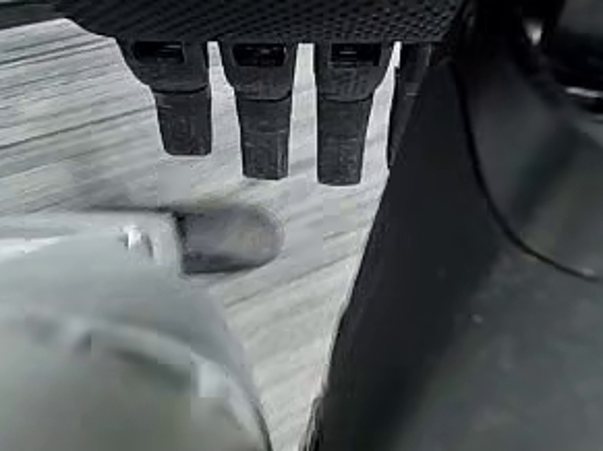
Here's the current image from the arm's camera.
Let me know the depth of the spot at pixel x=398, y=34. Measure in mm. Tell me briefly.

I'd estimate 88 mm.

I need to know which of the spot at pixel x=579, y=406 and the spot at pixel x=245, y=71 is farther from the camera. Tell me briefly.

The spot at pixel x=245, y=71.

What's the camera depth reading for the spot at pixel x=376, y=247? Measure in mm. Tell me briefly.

It's about 74 mm away.

